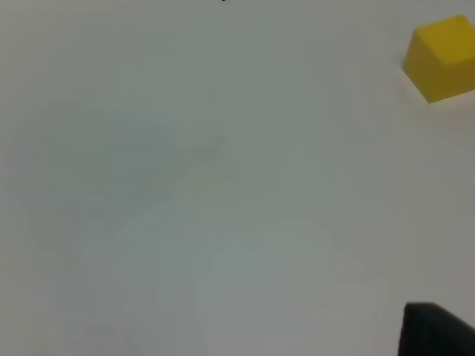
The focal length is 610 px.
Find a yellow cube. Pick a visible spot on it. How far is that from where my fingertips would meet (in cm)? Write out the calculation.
Where the fingertips would meet: pixel (200, 323), depth ≈ 12.4 cm
Yellow cube: pixel (449, 56), depth ≈ 41.5 cm
Forward = object depth - fingertip depth = 41.5 - 12.4 = 29.1 cm
Right of the fingertips ≈ 17.4 cm
Down from the fingertips ≈ -10.9 cm
Distance = √(forward² + right² + down²) = √(29.1² + 17.4² + (-10.9)²) = 35.6 cm
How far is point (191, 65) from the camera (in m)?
0.46
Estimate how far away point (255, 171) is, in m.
0.40
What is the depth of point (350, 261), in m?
0.36
